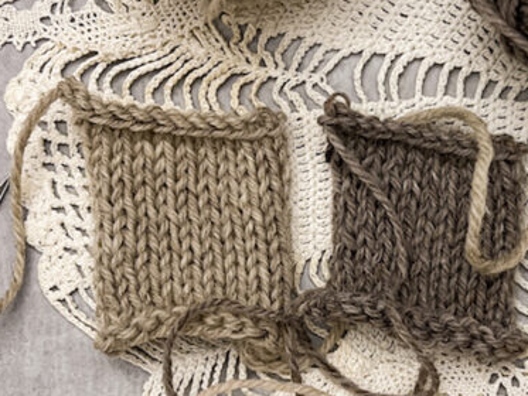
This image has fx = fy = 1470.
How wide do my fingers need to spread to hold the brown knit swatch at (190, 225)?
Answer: ~5.3 cm
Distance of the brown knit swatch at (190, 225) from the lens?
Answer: ~38.5 cm
